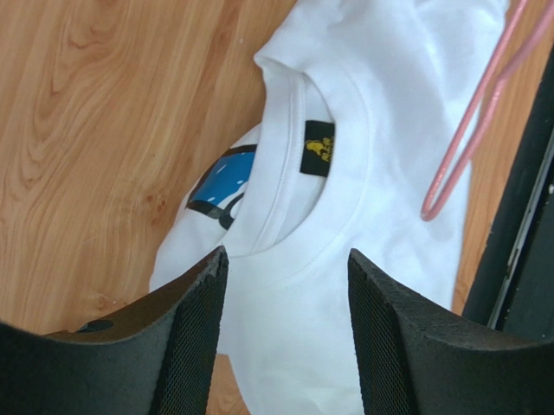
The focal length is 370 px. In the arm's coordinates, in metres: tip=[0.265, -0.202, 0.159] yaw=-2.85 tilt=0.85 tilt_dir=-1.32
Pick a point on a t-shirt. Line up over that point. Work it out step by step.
T-shirt: at (311, 192)
Where the gripper would land: (281, 235)
Gap right in the image ≈ 0.020 m
Gap up in the image ≈ 0.028 m
Image right, in the arm's axes = (cos(yaw), sin(yaw)) = (cos(-2.85), sin(-2.85)) = (-0.958, -0.287)
Image up, in the arm's axes = (-sin(yaw), cos(yaw)) = (0.287, -0.958)
Move = gap right × image right + gap up × image up = 0.020 × (-0.958, -0.287) + 0.028 × (0.287, -0.958) = (-0.011, -0.033) m
Goal = tip + move = (0.265, -0.202) + (-0.011, -0.033) = (0.254, -0.235) m
Distance to move = √((-0.011)² + (-0.033)²) = 0.035 m
Lined up before moving (within 0.02 m)? 0.035 ≥ 0.02, so no
